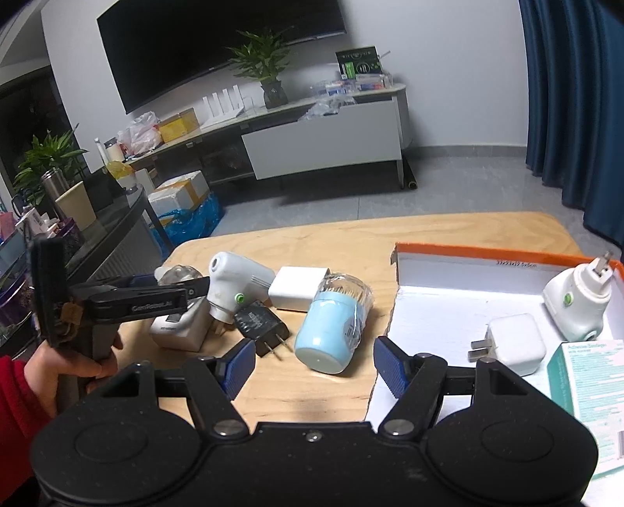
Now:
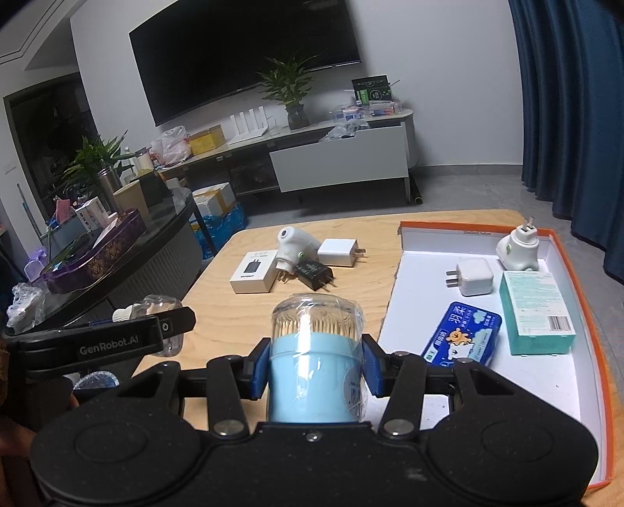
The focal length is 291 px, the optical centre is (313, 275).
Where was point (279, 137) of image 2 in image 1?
[254, 118]
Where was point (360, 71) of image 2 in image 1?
[346, 42]
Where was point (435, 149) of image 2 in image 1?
[430, 127]
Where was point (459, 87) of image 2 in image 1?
[456, 60]
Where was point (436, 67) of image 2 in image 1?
[431, 39]
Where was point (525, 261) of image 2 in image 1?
[591, 321]
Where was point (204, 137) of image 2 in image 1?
[174, 122]
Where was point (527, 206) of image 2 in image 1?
[532, 192]
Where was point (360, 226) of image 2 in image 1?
[336, 237]
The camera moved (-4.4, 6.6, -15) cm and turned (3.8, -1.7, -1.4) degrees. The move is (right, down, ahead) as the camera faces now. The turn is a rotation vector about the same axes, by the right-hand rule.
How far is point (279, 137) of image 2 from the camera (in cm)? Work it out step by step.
In image 1: (254, 118)
Lens distortion: too large to triangulate
Estimated depth ≈ 132.6 cm
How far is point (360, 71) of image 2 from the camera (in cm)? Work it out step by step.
In image 1: (346, 42)
Lens distortion: too large to triangulate
Estimated depth ≈ 132.3 cm
